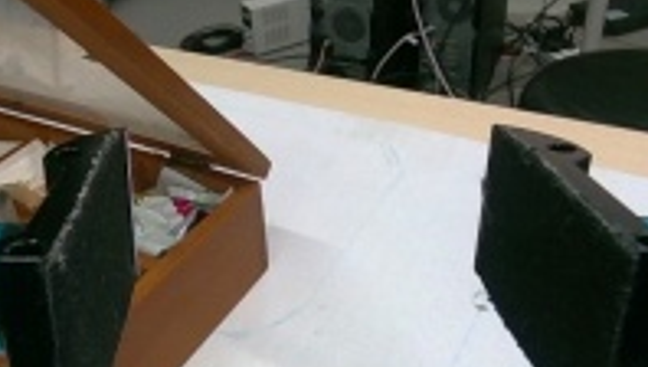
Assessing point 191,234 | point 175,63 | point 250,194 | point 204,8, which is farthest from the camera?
point 204,8

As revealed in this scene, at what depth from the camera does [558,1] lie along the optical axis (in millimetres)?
2418

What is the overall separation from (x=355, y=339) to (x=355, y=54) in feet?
4.72

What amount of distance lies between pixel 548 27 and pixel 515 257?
7.103 feet

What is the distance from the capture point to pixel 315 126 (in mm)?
462

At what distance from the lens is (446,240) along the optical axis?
36.1 cm

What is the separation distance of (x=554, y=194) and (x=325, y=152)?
34.1cm

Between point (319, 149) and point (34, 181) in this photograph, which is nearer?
point (34, 181)

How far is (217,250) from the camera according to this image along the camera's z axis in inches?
11.77

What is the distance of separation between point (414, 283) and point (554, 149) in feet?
0.77

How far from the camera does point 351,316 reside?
319 millimetres

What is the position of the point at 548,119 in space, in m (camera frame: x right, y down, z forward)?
(0.147, -0.042, 0.493)

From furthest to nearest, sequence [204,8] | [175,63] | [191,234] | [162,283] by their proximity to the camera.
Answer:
[204,8] → [175,63] → [191,234] → [162,283]

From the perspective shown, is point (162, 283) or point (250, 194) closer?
point (162, 283)

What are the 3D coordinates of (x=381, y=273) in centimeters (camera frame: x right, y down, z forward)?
(2.7, 4.3, 34.2)

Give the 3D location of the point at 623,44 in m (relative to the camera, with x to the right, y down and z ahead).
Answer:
(0.856, -0.398, 2.168)

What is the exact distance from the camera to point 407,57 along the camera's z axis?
1.81 m

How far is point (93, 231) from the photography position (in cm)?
8.8

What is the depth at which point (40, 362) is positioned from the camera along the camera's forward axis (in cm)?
7.4

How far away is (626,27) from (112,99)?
2.22m

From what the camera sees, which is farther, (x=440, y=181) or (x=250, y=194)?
(x=440, y=181)

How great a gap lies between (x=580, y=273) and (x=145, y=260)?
21.4 centimetres

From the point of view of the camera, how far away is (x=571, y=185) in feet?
0.30
